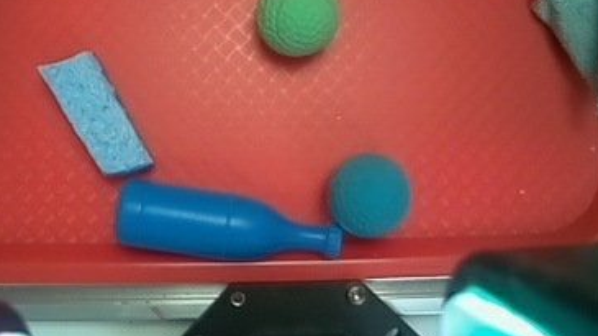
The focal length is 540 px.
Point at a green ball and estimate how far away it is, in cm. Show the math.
Pixel: (299, 15)
Edge pixels: (258, 15), (338, 15)
Size in the image = 338 − 258 = 80 px
True size ≈ 4.0 cm
Depth = focal length × true size / size in the image = 540 × 4.0 / 80 = 27.0 cm
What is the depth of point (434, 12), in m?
0.301
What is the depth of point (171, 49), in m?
0.294
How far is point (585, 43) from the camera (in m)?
0.283
